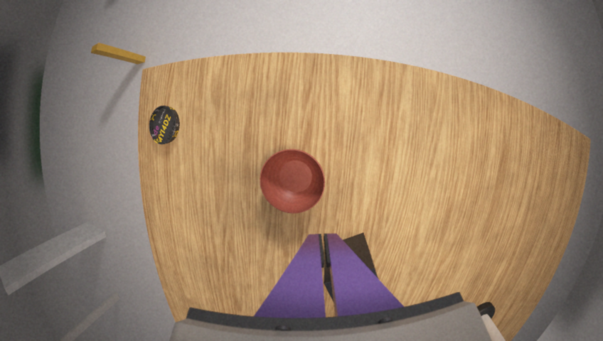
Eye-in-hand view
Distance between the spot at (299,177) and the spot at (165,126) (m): 0.239
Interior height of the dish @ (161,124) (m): 0.009
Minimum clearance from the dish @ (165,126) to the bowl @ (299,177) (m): 0.164
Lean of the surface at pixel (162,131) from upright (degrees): 90
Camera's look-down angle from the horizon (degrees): 77
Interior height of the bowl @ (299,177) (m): 0.033
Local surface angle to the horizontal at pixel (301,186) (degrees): 1
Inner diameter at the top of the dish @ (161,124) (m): 0.061
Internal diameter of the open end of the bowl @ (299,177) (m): 0.079
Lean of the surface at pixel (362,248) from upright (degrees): 0
